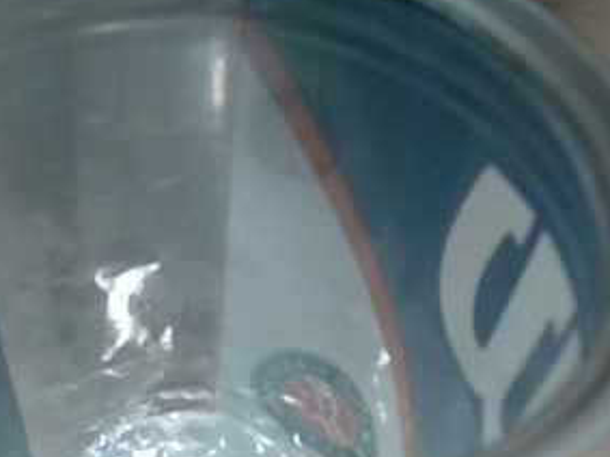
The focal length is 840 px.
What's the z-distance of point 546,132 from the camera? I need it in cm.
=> About 10.1cm.
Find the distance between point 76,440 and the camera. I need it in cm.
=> About 15.4cm.
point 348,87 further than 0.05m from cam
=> Yes.
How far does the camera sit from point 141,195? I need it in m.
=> About 0.120m.
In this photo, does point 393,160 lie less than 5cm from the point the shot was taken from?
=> No.
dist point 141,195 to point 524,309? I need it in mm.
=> About 56mm.
